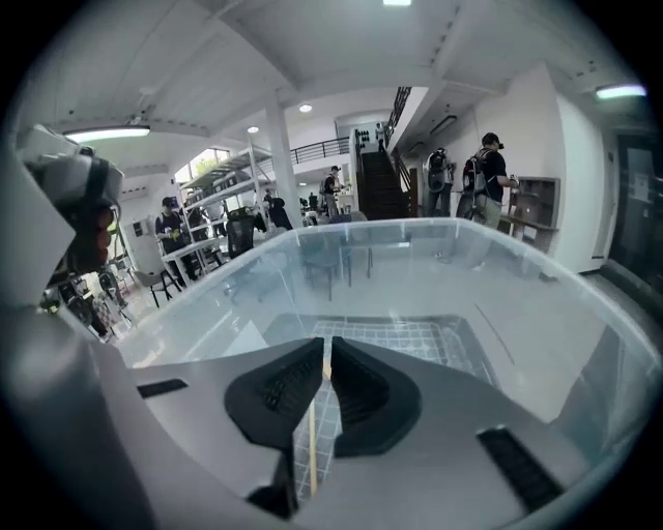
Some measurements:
### Which object has the greater depth, the spot at pixel (188,296) or the spot at pixel (257,326)?
the spot at pixel (257,326)

### Which object has the greater depth, the spot at pixel (316,270) or the spot at pixel (213,196)?
the spot at pixel (213,196)

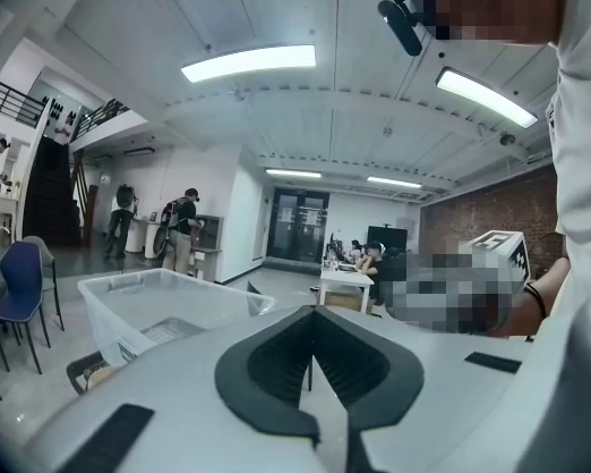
### Which object has the greater depth, the spot at pixel (224,158) or the spot at pixel (315,270)?
the spot at pixel (315,270)

### Which object has the greater depth, the spot at pixel (309,296) or the spot at pixel (317,136)?
the spot at pixel (309,296)

